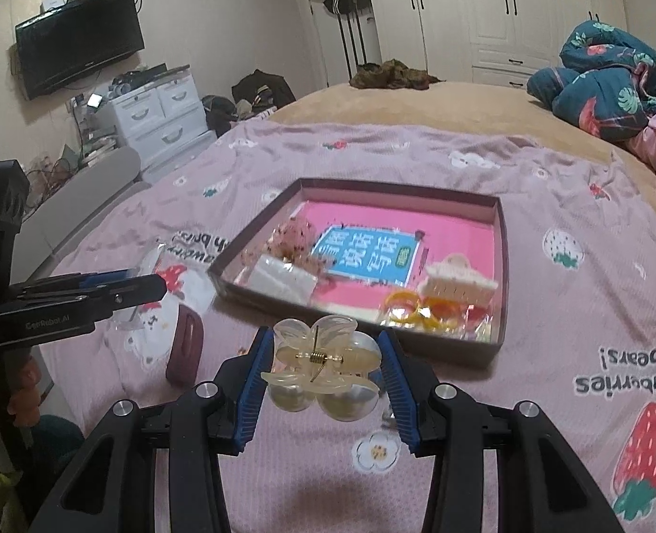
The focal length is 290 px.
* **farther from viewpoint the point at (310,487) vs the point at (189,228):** point at (189,228)
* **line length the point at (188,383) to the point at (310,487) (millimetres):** 149
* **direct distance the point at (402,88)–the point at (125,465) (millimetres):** 1503
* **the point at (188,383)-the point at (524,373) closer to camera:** point at (524,373)
